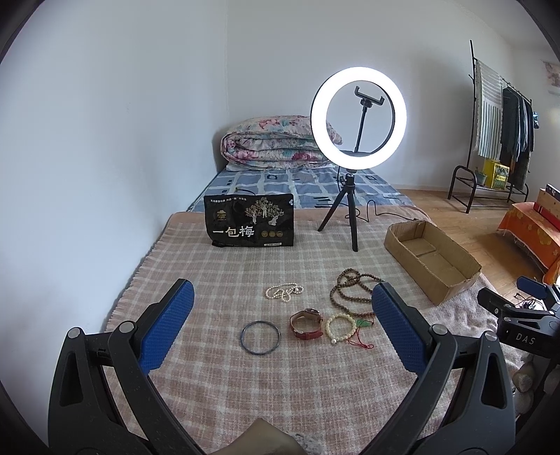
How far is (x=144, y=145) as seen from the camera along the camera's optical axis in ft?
1.71

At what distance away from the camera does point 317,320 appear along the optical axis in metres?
0.36

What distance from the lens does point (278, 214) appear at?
0.55 meters

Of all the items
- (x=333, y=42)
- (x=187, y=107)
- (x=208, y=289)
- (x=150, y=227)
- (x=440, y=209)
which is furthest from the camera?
(x=440, y=209)

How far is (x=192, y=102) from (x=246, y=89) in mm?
810

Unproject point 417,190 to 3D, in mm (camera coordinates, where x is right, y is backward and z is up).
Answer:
(1394, -1863, 309)

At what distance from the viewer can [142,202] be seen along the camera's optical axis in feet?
1.75

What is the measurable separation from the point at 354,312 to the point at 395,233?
0.29 metres

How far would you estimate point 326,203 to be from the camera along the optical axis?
857 millimetres

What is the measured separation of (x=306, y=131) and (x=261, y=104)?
0.61m

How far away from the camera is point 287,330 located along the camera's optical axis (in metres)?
0.35

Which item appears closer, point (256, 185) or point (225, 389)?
point (225, 389)

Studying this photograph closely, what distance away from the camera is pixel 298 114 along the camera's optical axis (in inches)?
62.26

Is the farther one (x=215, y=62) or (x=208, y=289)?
(x=215, y=62)

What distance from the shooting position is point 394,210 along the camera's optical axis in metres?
0.76

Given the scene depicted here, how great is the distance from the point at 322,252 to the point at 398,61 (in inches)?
74.81

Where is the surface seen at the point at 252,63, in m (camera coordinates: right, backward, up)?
(-0.218, -1.361, 1.238)

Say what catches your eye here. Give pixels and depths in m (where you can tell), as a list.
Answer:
- red-strap watch [306,324]: 0.360 m
- cream bead bracelet [340,328]
- checked blanket [280,385]: 0.257 m
- black snack bag [250,221]: 0.557 m
- dark bangle [260,338]
- white pearl string [284,291]
